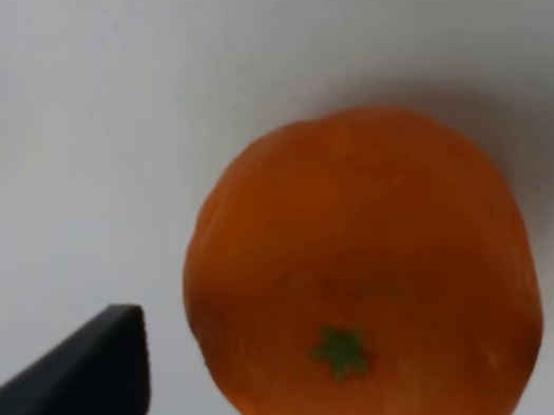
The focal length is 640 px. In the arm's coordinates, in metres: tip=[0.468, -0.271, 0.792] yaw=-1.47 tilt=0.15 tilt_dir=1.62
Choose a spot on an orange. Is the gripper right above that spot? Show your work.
Orange: pixel (364, 265)
Spot straight below the gripper: (353, 330)
Gap right in the image ≈ 0.002 m
Gap up in the image ≈ 0.013 m
Image right, in the arm's axes = (cos(yaw), sin(yaw)) = (cos(-1.47), sin(-1.47)) = (0.101, -0.995)
Image up, in the arm's axes = (-sin(yaw), cos(yaw)) = (0.995, 0.101)
Move = gap right × image right + gap up × image up = 0.002 × (0.101, -0.995) + 0.013 × (0.995, 0.101) = (0.013, -0.001) m
Target = tip + move = (0.468, -0.271) + (0.013, -0.001) = (0.481, -0.272) m
Distance to move = √(0.013² + (-0.001)²) = 0.013 m
Lined up (within 0.02 m)? 0.013 < 0.02, so yes
